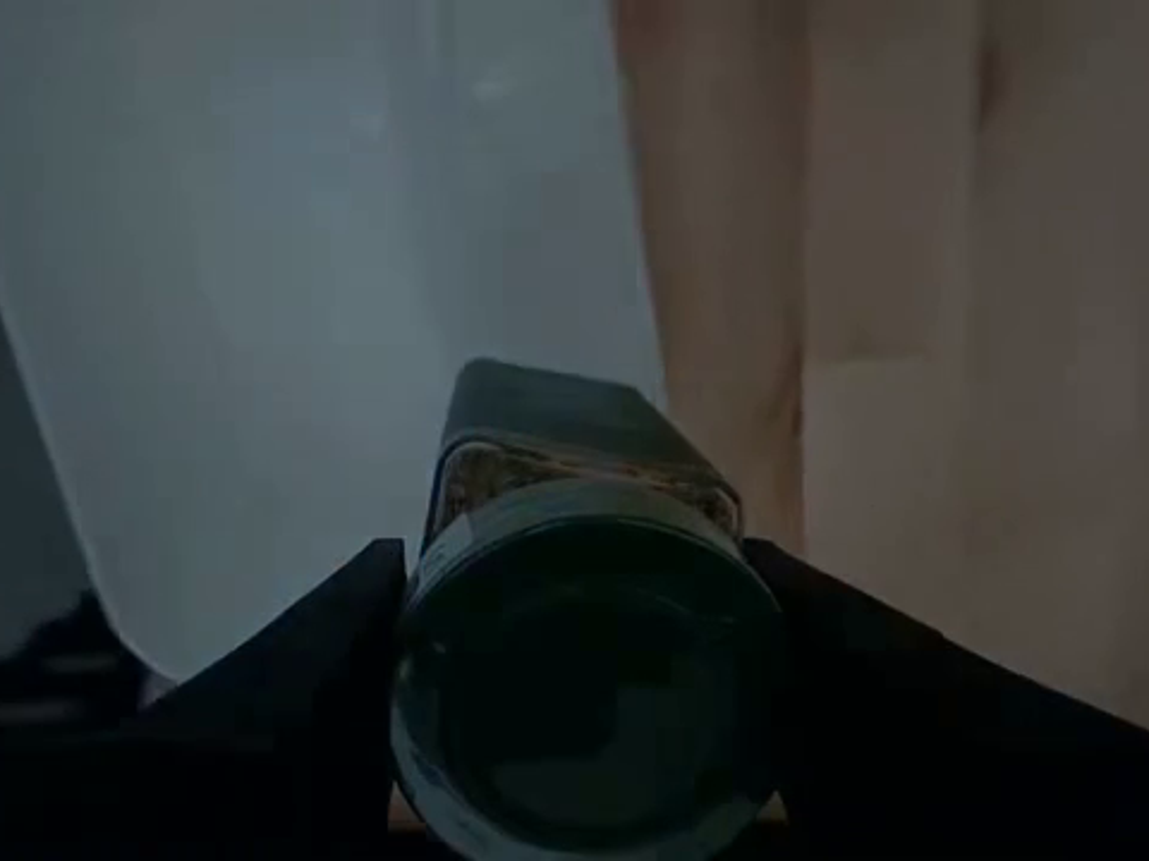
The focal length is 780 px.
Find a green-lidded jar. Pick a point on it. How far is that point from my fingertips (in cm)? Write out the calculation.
Where the fingertips would meet: at (584, 569), depth ~ 10.9 cm
Green-lidded jar: at (590, 666), depth ~ 8.1 cm
Forward = object depth - fingertip depth = 8.1 - 10.9 = -2.8 cm
Right of the fingertips ~ -0.2 cm
Down from the fingertips ~ 0.5 cm
Straight-line distance = sqrt(forward**2 + right**2 + down**2) = sqrt((-2.8)**2 + (-0.2)**2 + 0.5**2) = 2.9 cm
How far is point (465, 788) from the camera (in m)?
0.082
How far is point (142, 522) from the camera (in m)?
0.263
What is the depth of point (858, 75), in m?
0.205
